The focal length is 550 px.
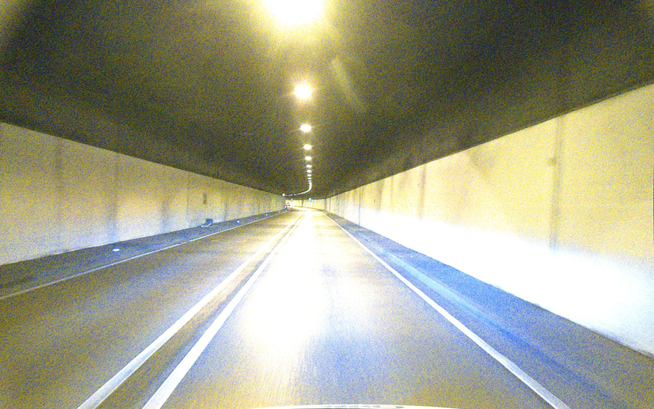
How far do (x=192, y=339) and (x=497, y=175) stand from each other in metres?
6.43

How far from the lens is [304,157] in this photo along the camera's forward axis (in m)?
40.7

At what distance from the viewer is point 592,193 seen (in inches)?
265

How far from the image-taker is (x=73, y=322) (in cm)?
713

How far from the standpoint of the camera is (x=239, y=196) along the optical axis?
45462 mm

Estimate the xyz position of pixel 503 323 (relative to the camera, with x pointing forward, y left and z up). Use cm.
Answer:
(696, -217, -147)

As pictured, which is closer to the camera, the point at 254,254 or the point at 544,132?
the point at 544,132

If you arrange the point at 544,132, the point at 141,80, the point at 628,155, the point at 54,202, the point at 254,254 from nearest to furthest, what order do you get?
1. the point at 628,155
2. the point at 544,132
3. the point at 54,202
4. the point at 141,80
5. the point at 254,254

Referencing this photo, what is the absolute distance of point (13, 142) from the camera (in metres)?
11.2

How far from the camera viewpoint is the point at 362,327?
724cm

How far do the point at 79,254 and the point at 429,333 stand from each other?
10.6 metres

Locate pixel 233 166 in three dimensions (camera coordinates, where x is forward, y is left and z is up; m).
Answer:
(41.67, 7.50, 2.52)

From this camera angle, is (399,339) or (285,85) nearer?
(399,339)

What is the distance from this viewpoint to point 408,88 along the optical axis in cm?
1635

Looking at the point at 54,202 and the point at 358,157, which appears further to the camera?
the point at 358,157

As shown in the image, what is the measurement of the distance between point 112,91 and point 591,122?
45.3ft

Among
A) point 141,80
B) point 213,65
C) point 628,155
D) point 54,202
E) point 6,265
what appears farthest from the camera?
point 141,80

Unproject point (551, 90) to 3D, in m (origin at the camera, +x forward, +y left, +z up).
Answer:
(8.02, -3.19, 1.54)

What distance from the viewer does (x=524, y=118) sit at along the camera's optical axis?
899 centimetres

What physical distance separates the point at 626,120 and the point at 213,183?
29604mm

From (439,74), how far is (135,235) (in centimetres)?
1156

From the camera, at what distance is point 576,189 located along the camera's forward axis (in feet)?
23.3

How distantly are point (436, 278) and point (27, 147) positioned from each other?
29.6ft
